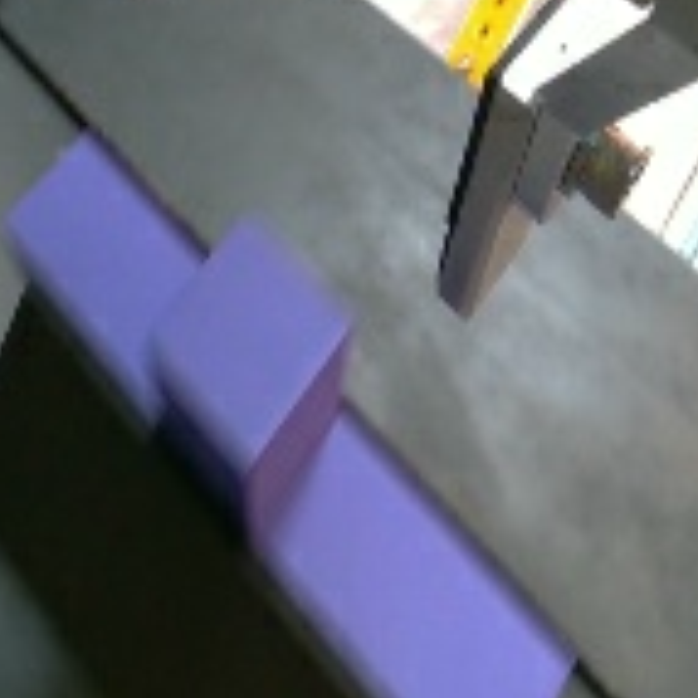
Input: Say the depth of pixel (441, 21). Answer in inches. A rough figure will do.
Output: Close to 23 inches.
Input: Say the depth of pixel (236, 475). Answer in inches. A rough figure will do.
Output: Close to 6 inches.
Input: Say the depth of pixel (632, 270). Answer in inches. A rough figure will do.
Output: Close to 18 inches.
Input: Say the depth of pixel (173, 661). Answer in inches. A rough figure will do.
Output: Close to 7 inches.
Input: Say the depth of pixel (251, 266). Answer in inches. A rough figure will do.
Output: Close to 6 inches.
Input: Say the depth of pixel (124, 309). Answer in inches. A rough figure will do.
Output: Close to 7 inches.
